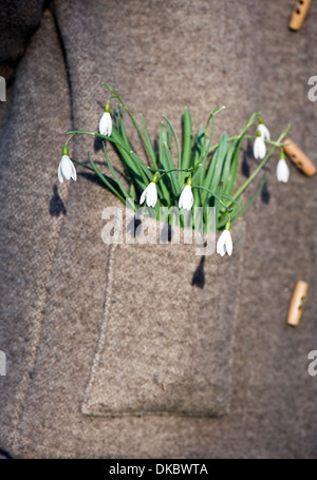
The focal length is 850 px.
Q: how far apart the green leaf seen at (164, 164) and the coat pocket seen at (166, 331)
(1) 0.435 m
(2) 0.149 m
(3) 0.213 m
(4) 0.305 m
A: 2
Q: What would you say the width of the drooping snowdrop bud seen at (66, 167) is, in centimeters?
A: 1.3 cm
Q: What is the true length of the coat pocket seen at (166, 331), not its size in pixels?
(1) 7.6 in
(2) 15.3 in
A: 1
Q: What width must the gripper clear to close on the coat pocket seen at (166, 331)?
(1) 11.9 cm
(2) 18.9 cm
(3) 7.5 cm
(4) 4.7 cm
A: 1
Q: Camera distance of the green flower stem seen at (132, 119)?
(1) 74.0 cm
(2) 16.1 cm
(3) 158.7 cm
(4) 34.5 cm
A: 1
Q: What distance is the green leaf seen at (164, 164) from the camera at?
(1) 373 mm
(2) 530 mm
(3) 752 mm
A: 3
